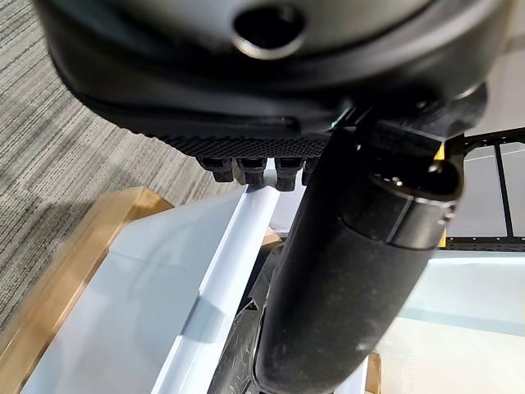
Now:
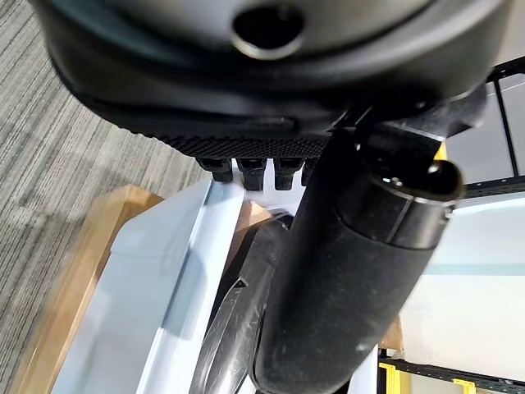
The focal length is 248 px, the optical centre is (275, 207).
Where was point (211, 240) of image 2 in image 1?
[233, 259]
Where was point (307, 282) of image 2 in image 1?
on the gripper
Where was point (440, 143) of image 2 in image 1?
on the gripper
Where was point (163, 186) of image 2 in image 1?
[170, 192]
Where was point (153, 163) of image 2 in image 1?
[165, 169]
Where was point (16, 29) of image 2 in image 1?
hidden
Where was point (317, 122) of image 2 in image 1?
on the gripper
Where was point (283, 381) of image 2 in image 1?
on the gripper
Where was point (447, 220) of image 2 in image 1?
on the gripper
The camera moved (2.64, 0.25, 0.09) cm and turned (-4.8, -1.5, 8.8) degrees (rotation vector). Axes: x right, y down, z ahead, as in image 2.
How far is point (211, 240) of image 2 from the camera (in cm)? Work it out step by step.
Same point in image 1: (233, 259)
Lens distortion: small
With the camera's turn undone = (233, 259) rotated by (4.8, 1.5, -8.8) degrees = (247, 243)
Parallax in x = 247 - 211 = 36 px
Pixels from centre = 247 - 275 = -28 px
Depth = (focal length * move right - pixels from centre * move ahead) / parallax = (248 * 2.64 - (-28) * 0.09) / 36 = (654.72 - (-2.52)) / 36 = 657.24 / 36 = 18.3 cm
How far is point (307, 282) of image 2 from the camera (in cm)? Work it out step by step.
Same point in image 1: it moves with the camera, so can't triangulate
Depth by eye: about 7.5 cm
